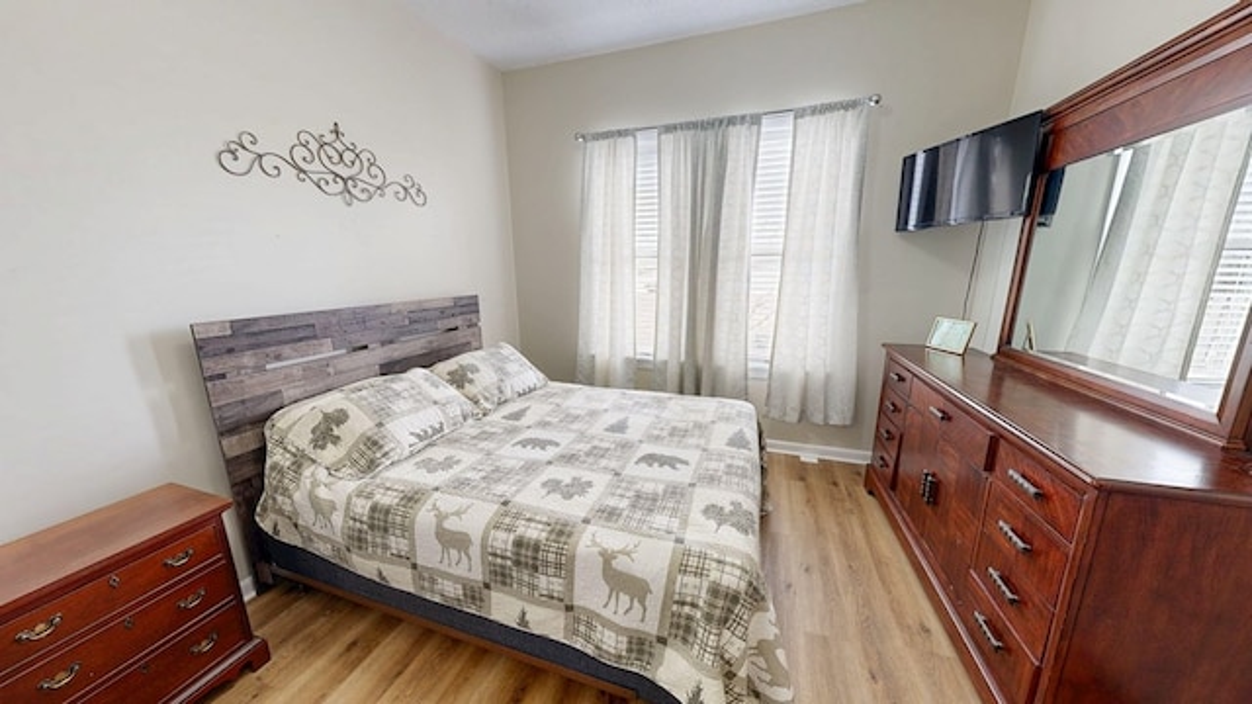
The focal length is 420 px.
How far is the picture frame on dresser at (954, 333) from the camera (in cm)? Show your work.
Edge pixels: (930, 329), (971, 340)
Real size ~ 22.5 cm
Apparent size = sqrt((971 - 930)**2 + (340 - 329)**2) = 42 px
Depth = focal length * real size / apparent size = 420 * 22.5 / 42 = 225.0 cm
